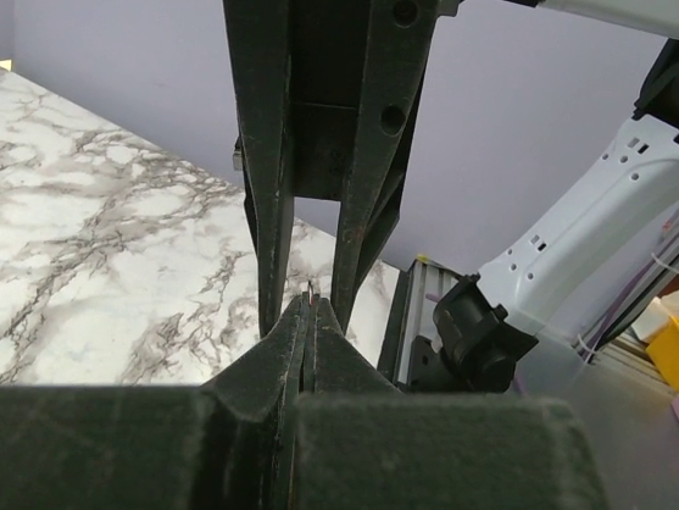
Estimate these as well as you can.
which is nearer, pixel (137, 55) or pixel (231, 238)
Return JSON. -> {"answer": "pixel (231, 238)"}
which is nearer, pixel (17, 343) or pixel (167, 443)
Return JSON. -> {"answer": "pixel (167, 443)"}
which is nearer, pixel (440, 112) or pixel (40, 231)
Return JSON. -> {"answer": "pixel (40, 231)"}
How far does pixel (618, 502) lie from the point of view of this shot? Give it in cm. Return JSON. -> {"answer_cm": 51.2}
